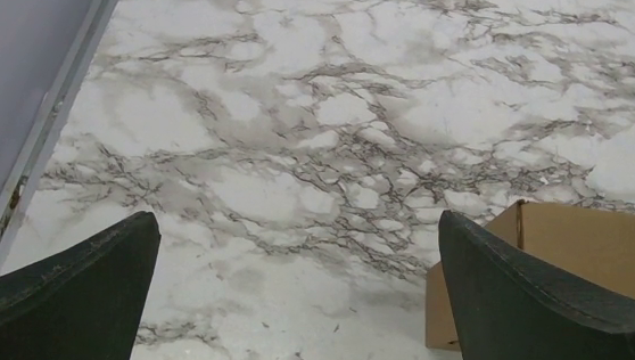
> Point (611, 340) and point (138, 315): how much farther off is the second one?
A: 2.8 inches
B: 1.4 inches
A
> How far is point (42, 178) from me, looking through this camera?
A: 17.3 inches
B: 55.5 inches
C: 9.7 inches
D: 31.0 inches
A
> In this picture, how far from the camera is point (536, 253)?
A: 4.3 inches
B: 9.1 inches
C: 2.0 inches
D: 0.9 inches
B
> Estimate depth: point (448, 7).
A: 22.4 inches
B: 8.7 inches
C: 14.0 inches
A
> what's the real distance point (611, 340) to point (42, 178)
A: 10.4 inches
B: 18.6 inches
B
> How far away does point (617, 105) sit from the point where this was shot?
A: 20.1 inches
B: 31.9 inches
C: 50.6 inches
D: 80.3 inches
A
